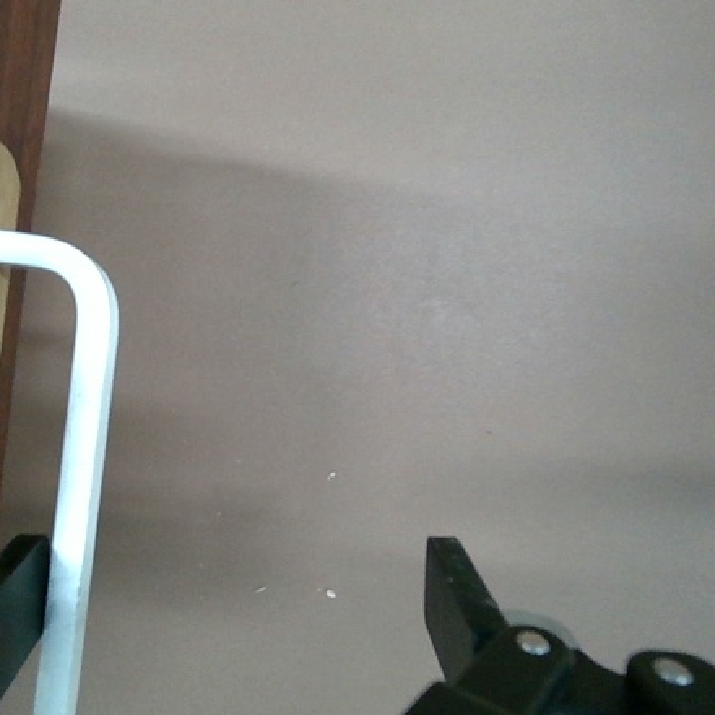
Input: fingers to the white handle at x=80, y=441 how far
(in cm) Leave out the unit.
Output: 5.7
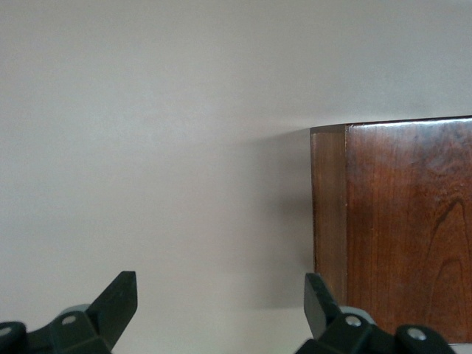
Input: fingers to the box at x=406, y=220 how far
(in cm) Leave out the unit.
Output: 35.5
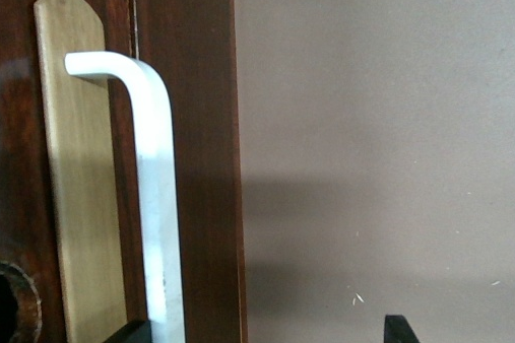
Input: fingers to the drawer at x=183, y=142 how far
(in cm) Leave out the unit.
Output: 10.9
